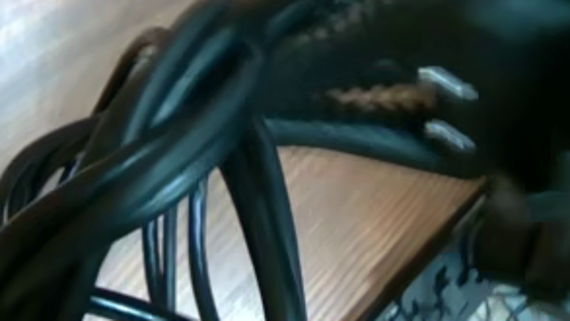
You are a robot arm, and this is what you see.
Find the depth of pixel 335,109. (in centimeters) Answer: Close to 14.9 cm.
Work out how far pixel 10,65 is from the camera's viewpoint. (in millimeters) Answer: Maybe 378 mm.
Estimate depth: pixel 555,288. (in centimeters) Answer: It's 42.2 cm away.
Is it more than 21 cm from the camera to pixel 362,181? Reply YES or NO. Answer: YES
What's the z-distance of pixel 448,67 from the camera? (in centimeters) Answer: 13.5 cm or so.
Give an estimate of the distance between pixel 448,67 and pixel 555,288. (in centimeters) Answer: Around 34.1 cm, point to point.
